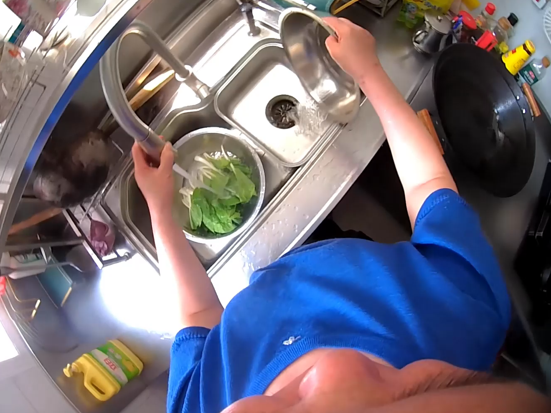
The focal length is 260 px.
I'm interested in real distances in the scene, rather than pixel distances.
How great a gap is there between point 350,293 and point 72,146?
0.551 metres

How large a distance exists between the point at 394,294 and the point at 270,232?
0.407 metres

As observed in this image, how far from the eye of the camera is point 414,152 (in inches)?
13.62

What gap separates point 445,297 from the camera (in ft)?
0.615

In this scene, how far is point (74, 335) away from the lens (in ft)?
1.831

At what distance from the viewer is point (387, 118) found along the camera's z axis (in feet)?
1.185

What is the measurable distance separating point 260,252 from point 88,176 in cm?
43.5

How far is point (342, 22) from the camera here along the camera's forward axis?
0.331 meters

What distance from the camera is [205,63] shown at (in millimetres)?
619

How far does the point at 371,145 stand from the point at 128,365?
0.908 m

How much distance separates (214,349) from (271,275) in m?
0.138

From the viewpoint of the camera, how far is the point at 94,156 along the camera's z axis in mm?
440

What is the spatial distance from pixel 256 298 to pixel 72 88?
0.330m

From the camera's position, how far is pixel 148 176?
38.7 centimetres

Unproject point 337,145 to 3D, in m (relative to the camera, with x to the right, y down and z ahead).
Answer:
(0.155, -0.146, 0.605)

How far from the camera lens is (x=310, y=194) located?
1.974 feet

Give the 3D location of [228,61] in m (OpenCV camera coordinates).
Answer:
(-0.121, -0.404, 0.625)

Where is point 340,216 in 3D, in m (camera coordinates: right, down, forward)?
(0.312, 0.052, 1.202)
